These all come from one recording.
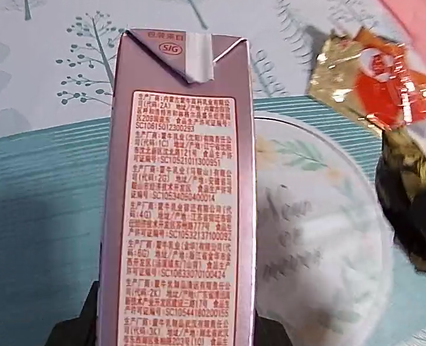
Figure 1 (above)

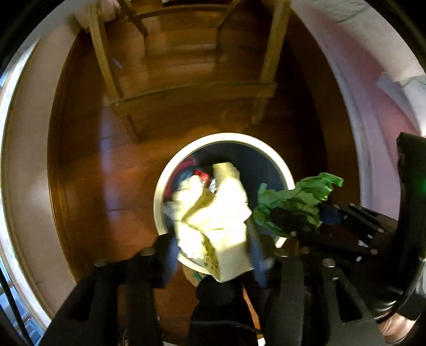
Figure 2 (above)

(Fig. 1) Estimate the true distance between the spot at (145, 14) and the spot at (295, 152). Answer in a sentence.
Measured in 3D, the distance from the spot at (145, 14) to the spot at (295, 152) is 0.188 m.
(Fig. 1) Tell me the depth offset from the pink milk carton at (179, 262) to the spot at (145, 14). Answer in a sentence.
The spot at (145, 14) is farther from the camera than the pink milk carton at (179, 262) by 0.232 m.
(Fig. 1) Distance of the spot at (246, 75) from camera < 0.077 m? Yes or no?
No
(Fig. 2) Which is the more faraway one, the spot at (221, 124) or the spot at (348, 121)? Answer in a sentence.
Between the spot at (221, 124) and the spot at (348, 121), the object deeper in the scene is the spot at (221, 124).
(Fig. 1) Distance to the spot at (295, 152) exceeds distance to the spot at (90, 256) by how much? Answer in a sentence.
Measured from the camera, the spot at (295, 152) sits behind the spot at (90, 256) by 0.074 m.
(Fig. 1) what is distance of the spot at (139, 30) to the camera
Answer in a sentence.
The spot at (139, 30) lies at roughly 0.100 m from the camera.
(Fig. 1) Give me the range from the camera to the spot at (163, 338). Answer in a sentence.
The camera is separated from the spot at (163, 338) by 0.077 m.
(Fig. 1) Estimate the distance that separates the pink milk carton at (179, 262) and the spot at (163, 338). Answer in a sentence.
Taking depth into account, the pink milk carton at (179, 262) and the spot at (163, 338) are 0.019 m apart.
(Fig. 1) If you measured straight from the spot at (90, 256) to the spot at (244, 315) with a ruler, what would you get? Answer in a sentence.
The segment joining the spot at (90, 256) and the spot at (244, 315) has a length of 0.155 m.
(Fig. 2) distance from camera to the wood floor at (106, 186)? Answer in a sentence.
The wood floor at (106, 186) has a depth from the camera of 0.443 m.
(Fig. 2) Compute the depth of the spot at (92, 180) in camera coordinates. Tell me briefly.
The camera depth at the spot at (92, 180) is 0.435 m.
